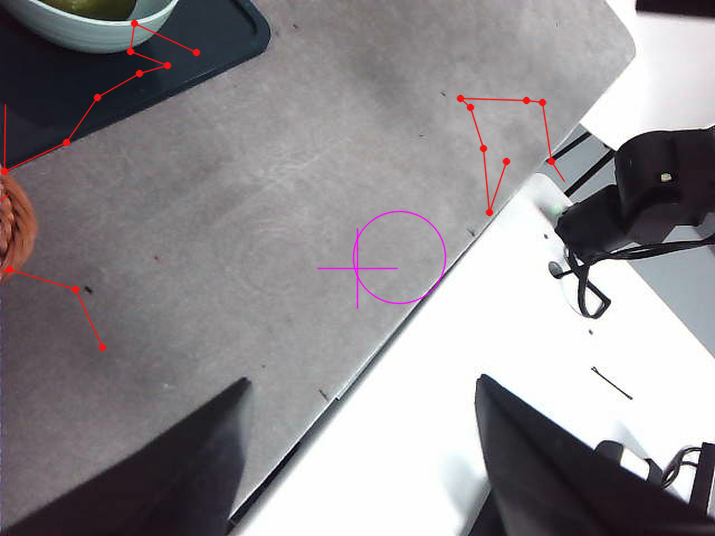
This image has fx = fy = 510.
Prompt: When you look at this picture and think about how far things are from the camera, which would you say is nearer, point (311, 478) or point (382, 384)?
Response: point (311, 478)

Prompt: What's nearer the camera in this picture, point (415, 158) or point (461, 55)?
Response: point (415, 158)

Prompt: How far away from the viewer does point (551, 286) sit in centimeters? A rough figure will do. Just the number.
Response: 50

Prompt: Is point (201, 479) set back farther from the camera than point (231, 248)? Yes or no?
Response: no

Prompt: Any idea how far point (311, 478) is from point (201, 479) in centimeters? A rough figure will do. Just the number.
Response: 25

